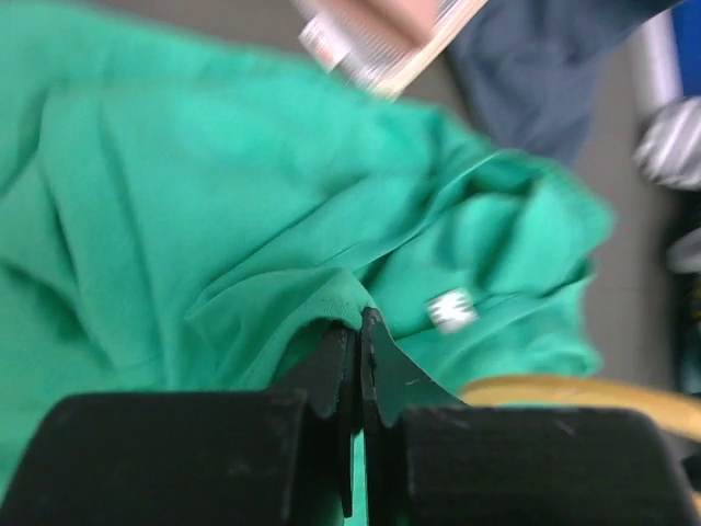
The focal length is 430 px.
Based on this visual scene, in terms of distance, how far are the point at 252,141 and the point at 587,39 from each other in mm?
302

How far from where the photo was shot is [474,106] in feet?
0.98

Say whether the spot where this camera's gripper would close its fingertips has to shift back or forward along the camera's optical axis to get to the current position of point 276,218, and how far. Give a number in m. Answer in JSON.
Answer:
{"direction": "forward", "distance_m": 0.023}

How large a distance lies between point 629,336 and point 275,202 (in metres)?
0.39

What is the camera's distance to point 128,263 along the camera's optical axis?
143 millimetres

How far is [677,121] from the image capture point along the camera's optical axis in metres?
0.43

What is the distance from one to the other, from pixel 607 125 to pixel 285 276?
1.320ft

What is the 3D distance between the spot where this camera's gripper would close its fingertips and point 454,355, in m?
0.06

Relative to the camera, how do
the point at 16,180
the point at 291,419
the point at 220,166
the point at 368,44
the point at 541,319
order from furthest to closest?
the point at 368,44, the point at 541,319, the point at 220,166, the point at 16,180, the point at 291,419

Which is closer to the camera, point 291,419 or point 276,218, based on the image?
point 291,419

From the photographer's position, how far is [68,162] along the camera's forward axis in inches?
5.28

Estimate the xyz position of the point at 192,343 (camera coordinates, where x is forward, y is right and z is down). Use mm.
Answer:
(152, -59, 29)

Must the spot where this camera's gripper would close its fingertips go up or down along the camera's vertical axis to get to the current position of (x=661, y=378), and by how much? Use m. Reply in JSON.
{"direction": "down", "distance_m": 0.100}

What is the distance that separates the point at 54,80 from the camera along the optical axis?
0.490 ft

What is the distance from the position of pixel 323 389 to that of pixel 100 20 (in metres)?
0.17

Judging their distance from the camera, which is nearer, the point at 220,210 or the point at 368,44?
the point at 220,210

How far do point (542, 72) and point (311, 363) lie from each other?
0.993 feet

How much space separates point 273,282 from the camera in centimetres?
15.4

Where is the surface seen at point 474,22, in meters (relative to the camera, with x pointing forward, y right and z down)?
(0.290, 0.081, -0.165)

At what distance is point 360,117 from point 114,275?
144 millimetres

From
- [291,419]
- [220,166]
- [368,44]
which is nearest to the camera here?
[291,419]

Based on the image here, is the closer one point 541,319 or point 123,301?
point 123,301

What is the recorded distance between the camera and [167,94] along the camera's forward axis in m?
0.15

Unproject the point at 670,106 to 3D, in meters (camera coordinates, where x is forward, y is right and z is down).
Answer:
(0.439, 0.327, -0.163)

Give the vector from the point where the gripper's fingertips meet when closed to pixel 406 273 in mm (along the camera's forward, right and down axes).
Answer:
(48, 22, -15)

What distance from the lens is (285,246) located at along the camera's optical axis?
171 mm

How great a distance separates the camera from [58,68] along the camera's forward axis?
15.1 centimetres
